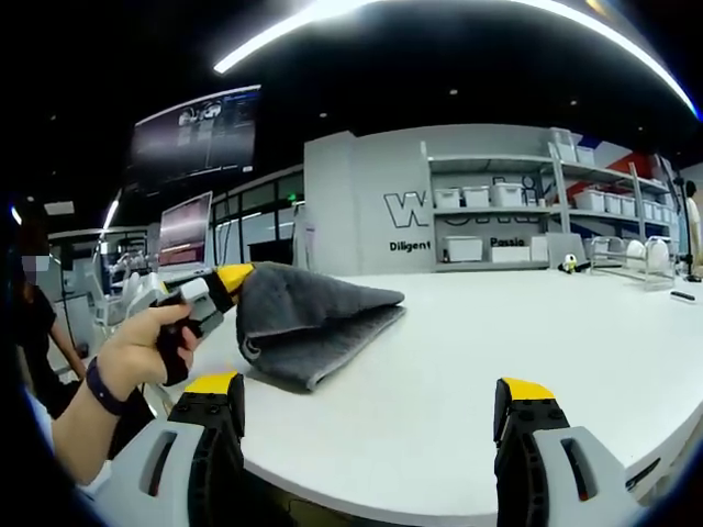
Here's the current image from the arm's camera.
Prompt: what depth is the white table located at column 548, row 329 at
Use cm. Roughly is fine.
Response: 30 cm

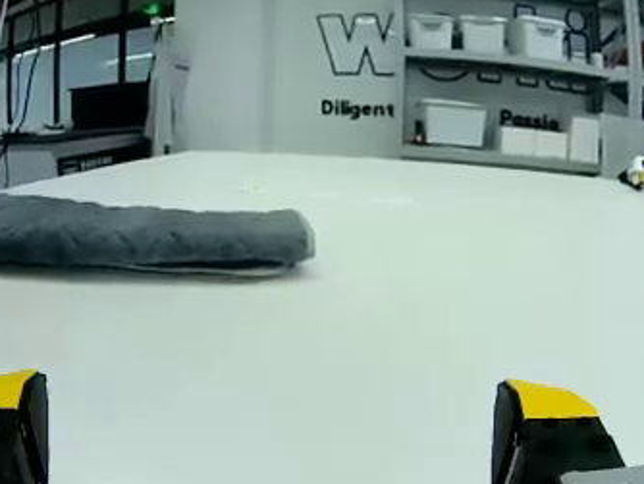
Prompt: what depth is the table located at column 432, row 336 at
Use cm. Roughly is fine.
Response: 26 cm

